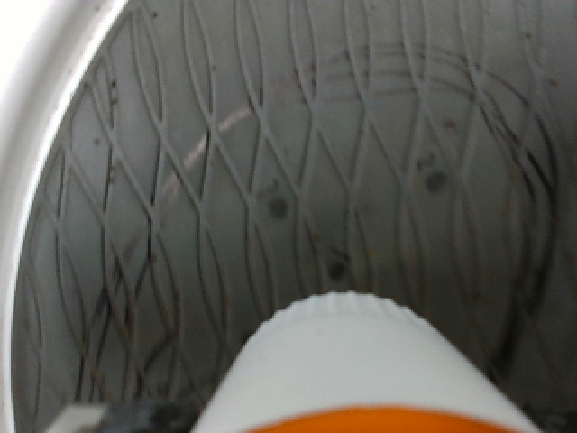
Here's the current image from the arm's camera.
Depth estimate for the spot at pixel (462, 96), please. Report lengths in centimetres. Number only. 10.0
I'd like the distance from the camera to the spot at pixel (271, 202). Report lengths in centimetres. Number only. 10.8
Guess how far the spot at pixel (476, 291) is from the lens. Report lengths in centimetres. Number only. 10.6
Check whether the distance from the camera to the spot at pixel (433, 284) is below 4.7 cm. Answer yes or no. no
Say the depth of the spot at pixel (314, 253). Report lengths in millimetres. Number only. 108
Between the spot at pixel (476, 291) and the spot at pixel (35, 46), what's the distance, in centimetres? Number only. 9.4
